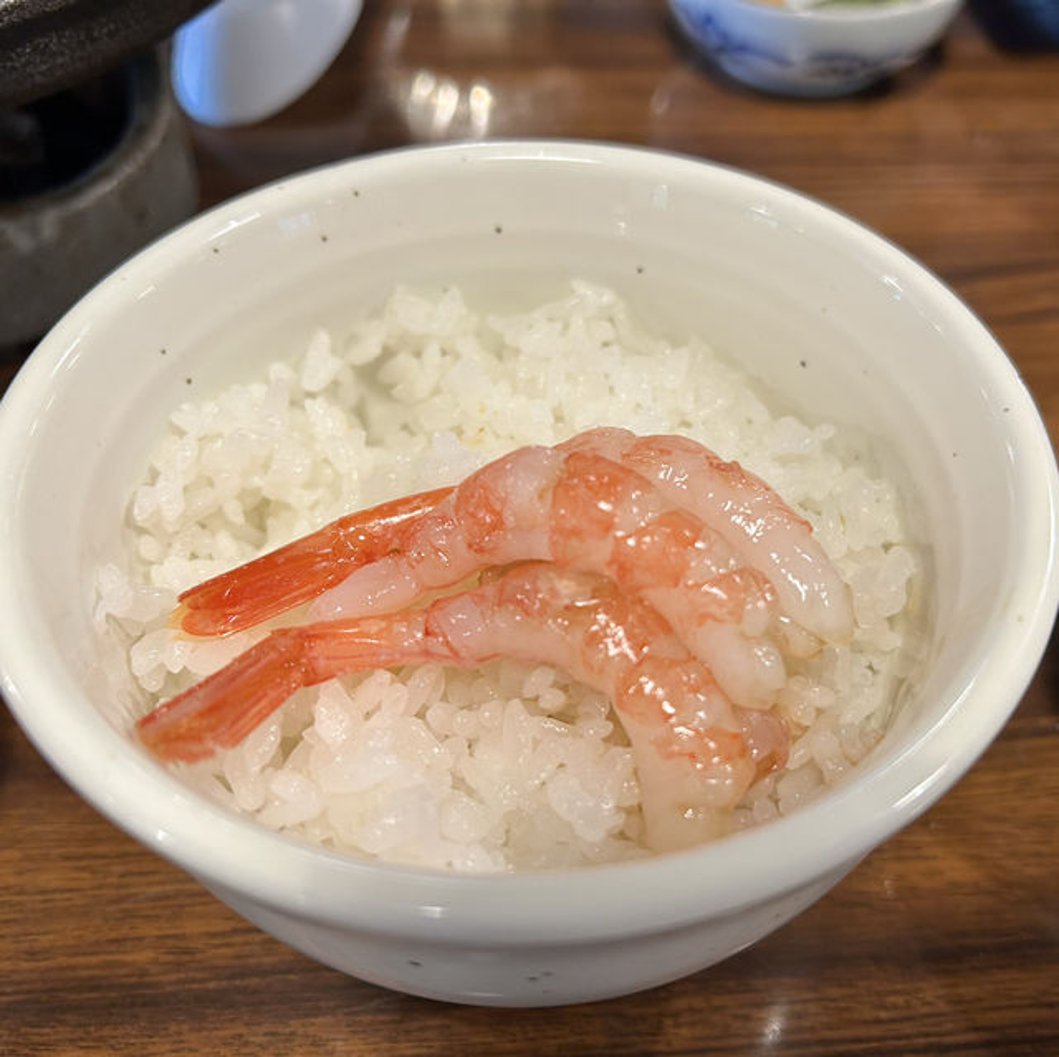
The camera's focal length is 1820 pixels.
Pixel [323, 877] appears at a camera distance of 15.2 centimetres.
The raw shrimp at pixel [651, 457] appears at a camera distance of 18.8 centimetres.
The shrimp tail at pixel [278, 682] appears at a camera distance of 17.6 centimetres.
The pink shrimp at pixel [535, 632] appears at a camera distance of 17.8 centimetres.
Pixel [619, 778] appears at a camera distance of 17.7 centimetres.
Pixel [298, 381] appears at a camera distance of 22.0 centimetres.
